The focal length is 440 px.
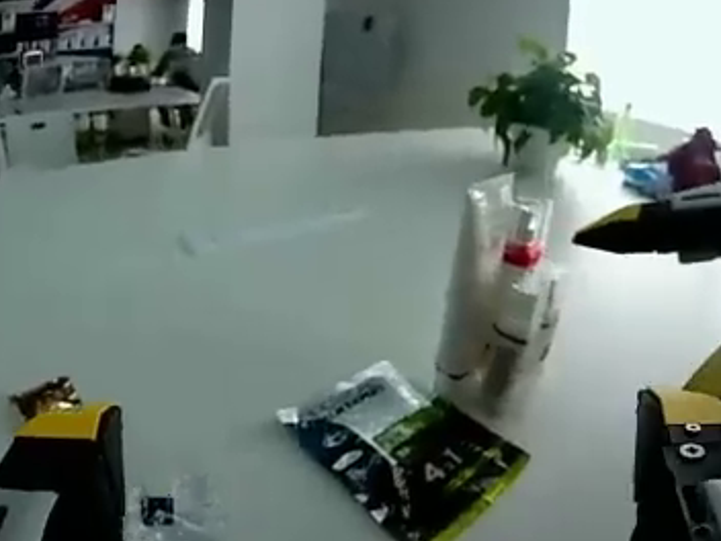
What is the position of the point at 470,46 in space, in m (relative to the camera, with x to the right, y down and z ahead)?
(0.743, -1.494, 2.579)

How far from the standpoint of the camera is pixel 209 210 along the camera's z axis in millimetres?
690

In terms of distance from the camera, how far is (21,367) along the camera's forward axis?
1.019 feet

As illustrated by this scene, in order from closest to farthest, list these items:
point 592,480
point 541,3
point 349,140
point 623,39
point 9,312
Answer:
point 592,480 < point 9,312 < point 349,140 < point 623,39 < point 541,3

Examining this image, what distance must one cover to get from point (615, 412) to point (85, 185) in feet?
3.091

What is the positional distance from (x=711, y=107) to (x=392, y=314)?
2.344m

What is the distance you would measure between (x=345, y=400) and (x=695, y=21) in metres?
2.562

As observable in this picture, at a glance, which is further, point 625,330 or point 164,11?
point 164,11

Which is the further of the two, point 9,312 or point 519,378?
point 9,312

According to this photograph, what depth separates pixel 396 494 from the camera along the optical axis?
265 mm

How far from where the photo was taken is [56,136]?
1745mm

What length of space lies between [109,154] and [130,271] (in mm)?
3746

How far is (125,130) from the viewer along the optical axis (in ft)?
12.098

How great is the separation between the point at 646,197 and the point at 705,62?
1.527 m

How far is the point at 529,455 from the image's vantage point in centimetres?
29.1

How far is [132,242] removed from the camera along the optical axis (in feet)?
1.842

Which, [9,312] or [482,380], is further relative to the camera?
[9,312]

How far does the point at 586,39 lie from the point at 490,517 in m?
2.654

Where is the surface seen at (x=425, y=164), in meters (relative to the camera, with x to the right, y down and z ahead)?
(0.161, -0.260, 1.049)

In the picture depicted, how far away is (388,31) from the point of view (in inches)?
116.62

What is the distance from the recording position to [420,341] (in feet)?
1.396

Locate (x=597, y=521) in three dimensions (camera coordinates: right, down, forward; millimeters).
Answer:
(158, 183, 232)

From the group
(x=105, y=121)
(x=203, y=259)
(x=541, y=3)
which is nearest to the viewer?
(x=203, y=259)
